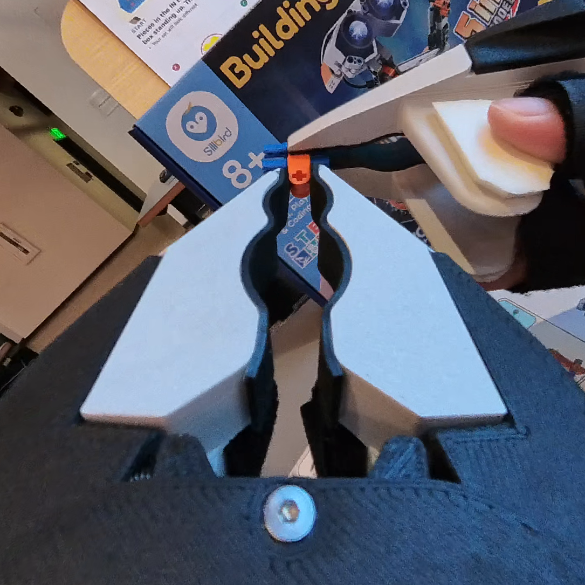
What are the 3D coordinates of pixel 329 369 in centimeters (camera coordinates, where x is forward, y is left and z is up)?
(7.5, -0.6, -1.2)

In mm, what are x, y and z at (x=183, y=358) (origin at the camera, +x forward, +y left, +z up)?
(77, 18, -10)

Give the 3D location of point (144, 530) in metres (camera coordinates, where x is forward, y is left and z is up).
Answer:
(0.055, 0.017, -0.026)

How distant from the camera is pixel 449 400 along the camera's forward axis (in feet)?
0.23

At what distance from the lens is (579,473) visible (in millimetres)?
62

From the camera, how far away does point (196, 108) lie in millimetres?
263

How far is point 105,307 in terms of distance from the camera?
0.09 m

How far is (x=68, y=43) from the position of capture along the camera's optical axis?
0.35m

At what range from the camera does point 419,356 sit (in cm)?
7.6

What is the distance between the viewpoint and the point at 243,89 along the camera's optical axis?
264 millimetres

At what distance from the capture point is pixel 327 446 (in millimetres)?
235

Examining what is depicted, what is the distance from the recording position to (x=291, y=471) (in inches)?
11.88
